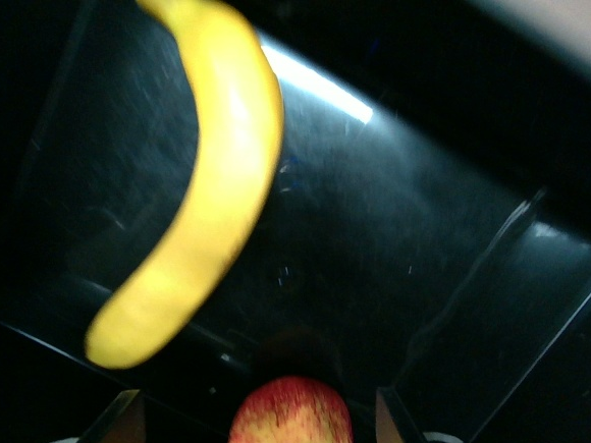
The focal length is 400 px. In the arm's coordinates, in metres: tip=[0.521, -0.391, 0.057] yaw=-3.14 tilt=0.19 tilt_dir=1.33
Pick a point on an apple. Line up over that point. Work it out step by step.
Apple: at (291, 433)
Going straight down, the gripper lands at: (274, 326)
Offset right in the picture ≈ 0.012 m
Offset up in the picture ≈ -0.028 m
Picture right, in the arm's axes = (cos(yaw), sin(yaw)) = (cos(-3.14), sin(-3.14)) = (-1.000, -0.002)
Picture up, in the arm's axes = (-sin(yaw), cos(yaw)) = (0.002, -1.000)
Move = offset right · picture right + offset up · picture up = 0.012 · (-1.000, -0.002) + (-0.028) · (0.002, -1.000) = (-0.012, 0.028) m
Target = tip + move = (0.521, -0.391) + (-0.012, 0.028) = (0.509, -0.363) m
Length of the move = √((-0.012)² + 0.028²) = 0.030 m
Lined up before moving (within 0.02 m)? 0.030 ≥ 0.02, so no
